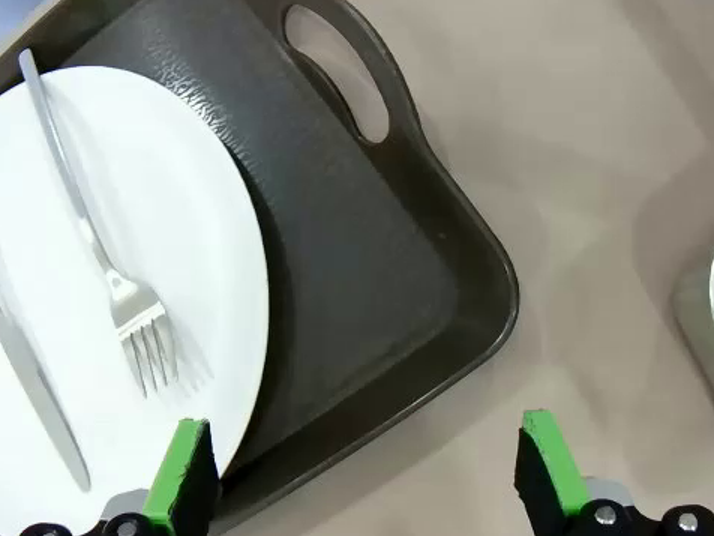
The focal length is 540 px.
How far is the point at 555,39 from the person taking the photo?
0.248m

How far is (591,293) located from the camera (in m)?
0.231

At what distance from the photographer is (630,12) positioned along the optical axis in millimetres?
245

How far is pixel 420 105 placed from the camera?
0.251m

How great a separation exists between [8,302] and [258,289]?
14.6cm

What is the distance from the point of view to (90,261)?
9.63 inches

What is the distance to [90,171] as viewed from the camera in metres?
0.245

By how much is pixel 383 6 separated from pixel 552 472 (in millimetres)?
238

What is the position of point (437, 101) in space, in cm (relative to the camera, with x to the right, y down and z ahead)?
(3.8, -8.0, 25.1)

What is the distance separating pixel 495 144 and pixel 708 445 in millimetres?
179

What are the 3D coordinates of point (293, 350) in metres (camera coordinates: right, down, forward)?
(-0.029, 0.037, 0.241)

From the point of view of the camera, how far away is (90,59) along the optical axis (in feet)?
0.898

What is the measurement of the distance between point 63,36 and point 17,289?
146mm

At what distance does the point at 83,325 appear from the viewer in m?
0.243

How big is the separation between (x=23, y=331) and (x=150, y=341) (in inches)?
3.08

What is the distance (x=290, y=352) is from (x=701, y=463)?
8.08 inches

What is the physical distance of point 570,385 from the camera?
0.227 meters

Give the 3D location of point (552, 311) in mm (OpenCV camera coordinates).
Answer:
(87, 19, 232)
